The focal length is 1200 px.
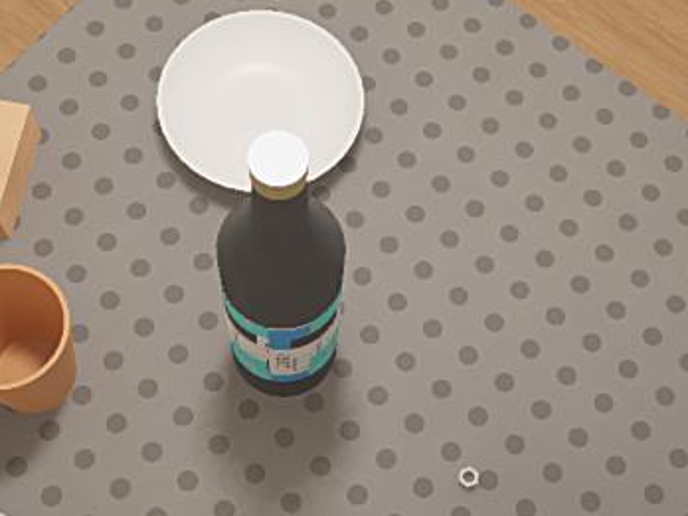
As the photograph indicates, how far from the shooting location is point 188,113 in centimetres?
93.3

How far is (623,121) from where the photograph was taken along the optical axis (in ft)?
3.145

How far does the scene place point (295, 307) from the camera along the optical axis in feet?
2.267

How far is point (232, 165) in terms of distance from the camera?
3.029ft

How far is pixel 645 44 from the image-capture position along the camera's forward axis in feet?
5.809

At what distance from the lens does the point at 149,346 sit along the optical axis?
873 mm

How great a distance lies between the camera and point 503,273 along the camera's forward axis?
2.968ft

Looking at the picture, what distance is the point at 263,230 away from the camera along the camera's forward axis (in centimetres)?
64.7
